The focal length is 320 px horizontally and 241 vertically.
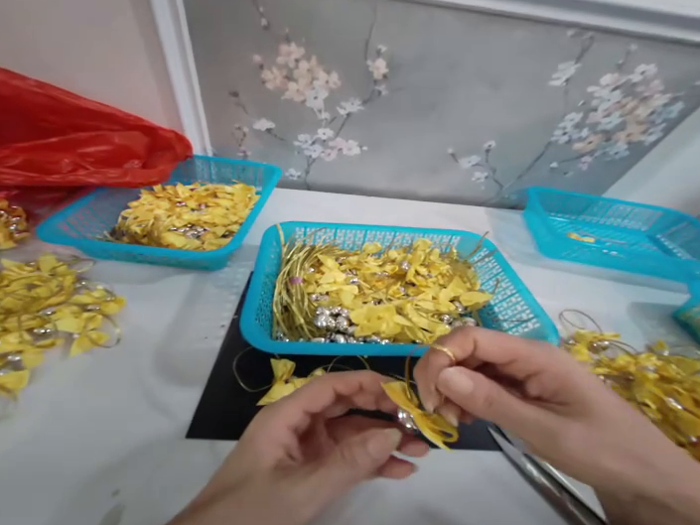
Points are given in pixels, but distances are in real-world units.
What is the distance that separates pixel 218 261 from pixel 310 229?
117 millimetres

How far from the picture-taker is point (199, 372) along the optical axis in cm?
28.4

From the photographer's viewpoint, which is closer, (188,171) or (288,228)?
(288,228)

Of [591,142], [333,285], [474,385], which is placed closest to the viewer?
[474,385]

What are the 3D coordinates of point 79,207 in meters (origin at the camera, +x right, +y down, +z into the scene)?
(-0.312, -0.084, 0.347)

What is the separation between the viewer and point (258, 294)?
0.290 m

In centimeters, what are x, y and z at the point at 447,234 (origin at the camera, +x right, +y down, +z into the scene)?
(12.6, -5.0, 41.0)

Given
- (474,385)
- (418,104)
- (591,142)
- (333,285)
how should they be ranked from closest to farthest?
(474,385) < (333,285) < (418,104) < (591,142)

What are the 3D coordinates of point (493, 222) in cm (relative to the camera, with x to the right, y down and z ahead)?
(25.6, -9.7, 56.8)

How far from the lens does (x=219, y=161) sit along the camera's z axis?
49.2 centimetres

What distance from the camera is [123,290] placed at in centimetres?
33.1

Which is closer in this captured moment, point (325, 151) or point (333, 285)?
point (333, 285)

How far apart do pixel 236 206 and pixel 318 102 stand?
0.763ft

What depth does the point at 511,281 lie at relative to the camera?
1.156 feet

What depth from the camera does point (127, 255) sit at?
0.348m

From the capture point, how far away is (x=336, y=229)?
1.270 ft

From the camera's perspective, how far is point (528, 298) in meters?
0.334

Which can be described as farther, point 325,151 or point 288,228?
point 325,151

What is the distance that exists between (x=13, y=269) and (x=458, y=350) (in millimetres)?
430

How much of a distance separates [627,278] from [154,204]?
70.0cm

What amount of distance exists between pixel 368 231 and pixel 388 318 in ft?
0.472

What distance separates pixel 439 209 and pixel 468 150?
5.48 inches

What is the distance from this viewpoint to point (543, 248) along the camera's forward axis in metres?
0.513
